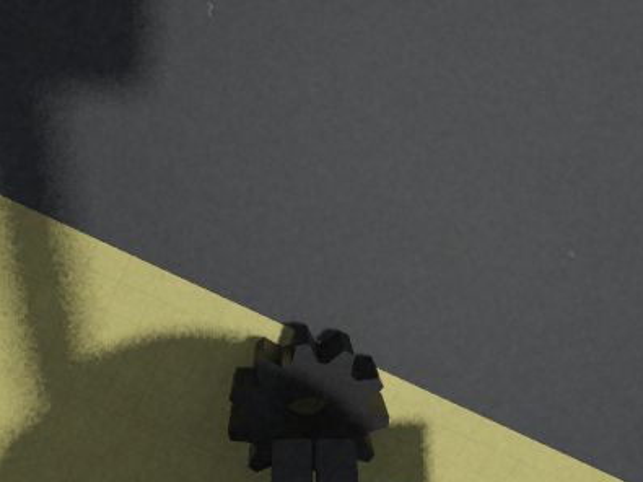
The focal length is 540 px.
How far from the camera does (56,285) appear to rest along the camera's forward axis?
128mm

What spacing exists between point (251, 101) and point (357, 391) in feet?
0.233

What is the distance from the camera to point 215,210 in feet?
0.414

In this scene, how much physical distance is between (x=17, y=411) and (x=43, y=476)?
0.066ft

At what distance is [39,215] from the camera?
0.123m

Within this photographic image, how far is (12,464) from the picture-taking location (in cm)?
13.9

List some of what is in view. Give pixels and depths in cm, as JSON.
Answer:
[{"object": "gear", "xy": [306, 380], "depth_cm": 12.6}]

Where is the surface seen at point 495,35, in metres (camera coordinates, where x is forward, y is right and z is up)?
(0.121, 0.038, 0.045)

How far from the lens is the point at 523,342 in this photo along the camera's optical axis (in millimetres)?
141

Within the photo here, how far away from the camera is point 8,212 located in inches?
4.82

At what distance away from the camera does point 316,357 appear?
4.98 inches

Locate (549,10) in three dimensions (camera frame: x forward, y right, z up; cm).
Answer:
(12.1, 4.9, 5.0)

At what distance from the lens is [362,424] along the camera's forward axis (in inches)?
5.12
